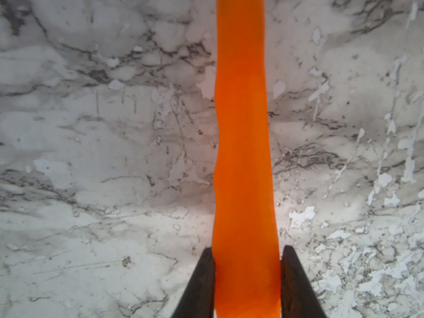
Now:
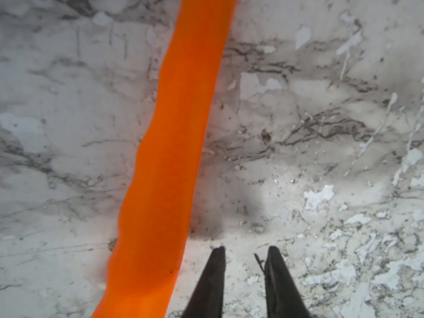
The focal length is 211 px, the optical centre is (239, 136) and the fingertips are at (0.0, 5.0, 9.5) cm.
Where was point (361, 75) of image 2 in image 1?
[331, 116]
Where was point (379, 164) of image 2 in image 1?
[354, 187]
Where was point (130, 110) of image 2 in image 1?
[139, 152]
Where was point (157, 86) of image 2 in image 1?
[161, 133]
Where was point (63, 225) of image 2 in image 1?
[84, 246]
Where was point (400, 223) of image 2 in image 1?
[377, 237]
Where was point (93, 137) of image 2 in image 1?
[109, 174]
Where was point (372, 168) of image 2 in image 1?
[348, 191]
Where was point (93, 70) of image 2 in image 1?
[109, 123]
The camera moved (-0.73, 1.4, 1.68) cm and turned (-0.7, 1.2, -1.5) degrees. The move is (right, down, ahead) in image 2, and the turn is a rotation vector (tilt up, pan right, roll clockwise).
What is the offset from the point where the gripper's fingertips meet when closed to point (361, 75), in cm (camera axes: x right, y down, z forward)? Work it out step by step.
Match in image 1: (331, 116)
Lens distortion: small
With the camera's turn undone = (331, 116) rotated by (0.7, -1.2, 1.5) degrees = (326, 116)
Shift in y = 116 - 75 = 41 px
Pixels from centre = 116 - 136 = -20 px
Depth = (focal length * move down - pixels from centre * move ahead) / shift = (211 * 1.4 - (-20) * 1.68) / 41 = (295.4 - (-33.6)) / 41 = 329 / 41 = 8.0 cm
Right of the camera = (x - centre x) * depth / focal length = (361 - 239) * 8.0 / 211 = 4.6 cm
Down from the camera = (y - centre y) * depth / focal length = (75 - 136) * 8.0 / 211 = -2.3 cm
Offset = (right, down, depth) - fingertips = (4.6, -2.3, 8.0) - (0.0, 5.0, 9.5) = (4.6, -7.3, -1.5) cm
Between the fingers? no
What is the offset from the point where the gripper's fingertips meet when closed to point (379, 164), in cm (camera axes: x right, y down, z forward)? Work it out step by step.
Match in image 1: (354, 187)
Lens distortion: small
With the camera's turn undone = (354, 187) rotated by (0.7, -1.2, 1.5) degrees = (347, 187)
Shift in x = 347 - 379 = -32 px
Pixels from centre = 347 - 239 = 108 px
Depth = (focal length * move right - pixels from centre * move ahead) / shift = (211 * (-0.73) - 108 * 1.68) / (-32) = (-154.03 - 181.44) / (-32) = -335.47 / (-32) = 10.5 cm
Right of the camera = (x - centre x) * depth / focal length = (379 - 239) * 10.5 / 211 = 7.0 cm
Down from the camera = (y - centre y) * depth / focal length = (164 - 136) * 10.5 / 211 = 1.4 cm
Offset = (right, down, depth) - fingertips = (7.0, 1.4, 10.5) - (0.0, 5.0, 9.5) = (7.0, -3.6, 1.0) cm
Between the fingers? no
